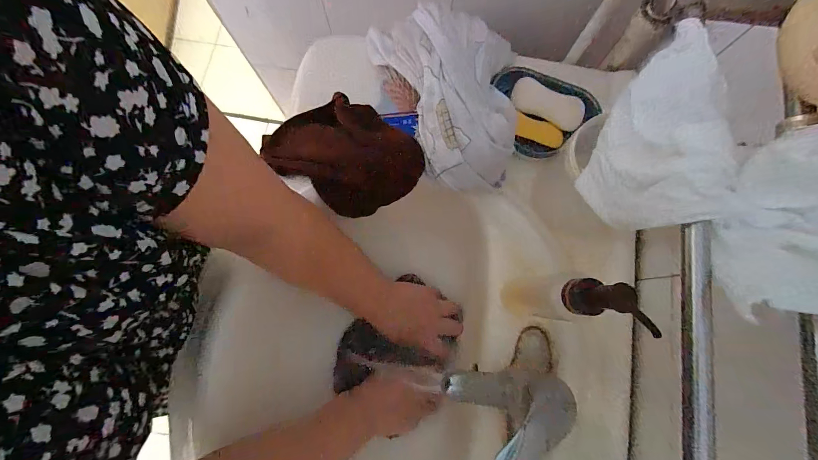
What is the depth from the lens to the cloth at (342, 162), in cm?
40.7
